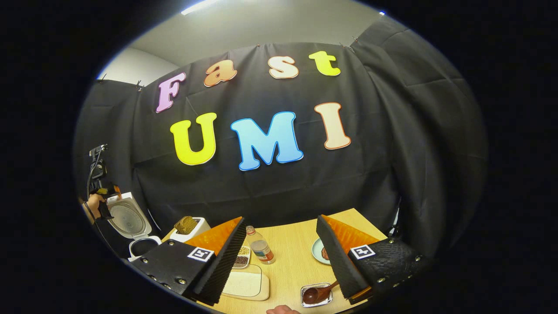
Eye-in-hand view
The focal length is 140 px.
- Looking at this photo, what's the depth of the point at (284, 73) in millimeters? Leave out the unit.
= 711
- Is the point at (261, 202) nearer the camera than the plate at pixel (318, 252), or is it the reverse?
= plate at pixel (318, 252)
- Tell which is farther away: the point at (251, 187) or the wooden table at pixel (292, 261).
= point at (251, 187)
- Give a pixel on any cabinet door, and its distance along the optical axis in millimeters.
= No cabinet door visible
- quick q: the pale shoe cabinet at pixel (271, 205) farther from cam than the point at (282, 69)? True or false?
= No pale shoe cabinet in this image
